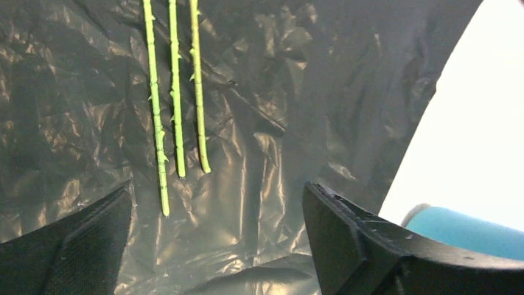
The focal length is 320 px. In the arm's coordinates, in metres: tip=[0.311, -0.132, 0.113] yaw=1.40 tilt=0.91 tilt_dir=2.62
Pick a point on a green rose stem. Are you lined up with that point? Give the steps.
Green rose stem: at (149, 18)
Spot straight below the gripper: (169, 171)
Error right in the picture ≈ -0.016 m
Error up in the picture ≈ 0.108 m
Picture right, in the arm's axes = (cos(yaw), sin(yaw)) = (cos(1.40), sin(1.40)) = (0.170, 0.985)
Picture up, in the arm's axes = (-sin(yaw), cos(yaw)) = (-0.985, 0.170)
Move = error right × picture right + error up × picture up = -0.016 × (0.170, 0.985) + 0.108 × (-0.985, 0.170) = (-0.109, 0.003) m
Goal = tip + move = (0.311, -0.132) + (-0.109, 0.003) = (0.202, -0.129) m
Length of the move = √((-0.109)² + 0.003²) = 0.109 m
Lined up (within 0.02 m)? 0.109 ≥ 0.02, so no
